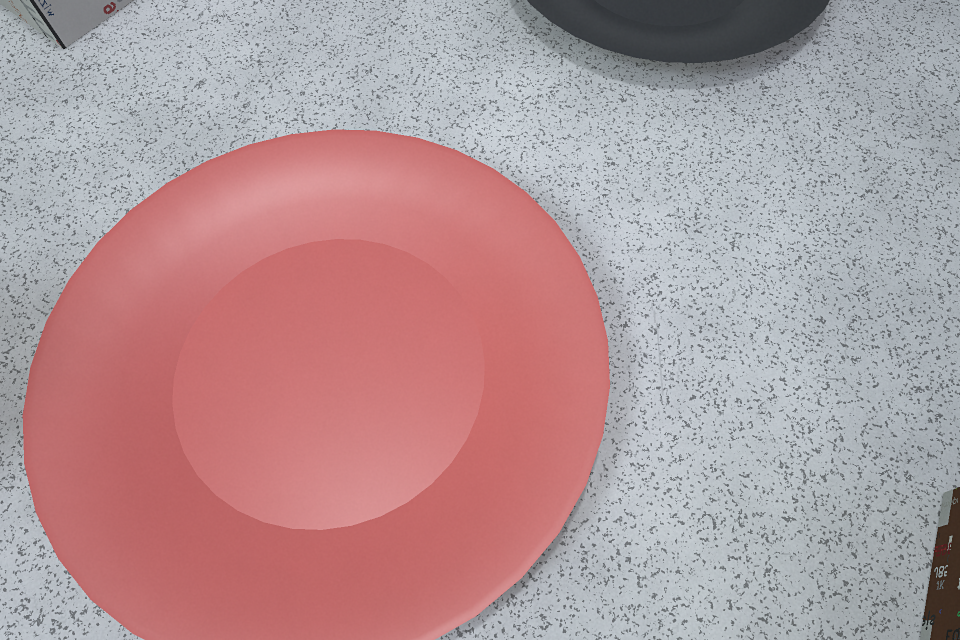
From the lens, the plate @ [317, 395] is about 247 mm away.
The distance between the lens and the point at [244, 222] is 272 mm.
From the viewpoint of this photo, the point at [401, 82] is 317 mm away.
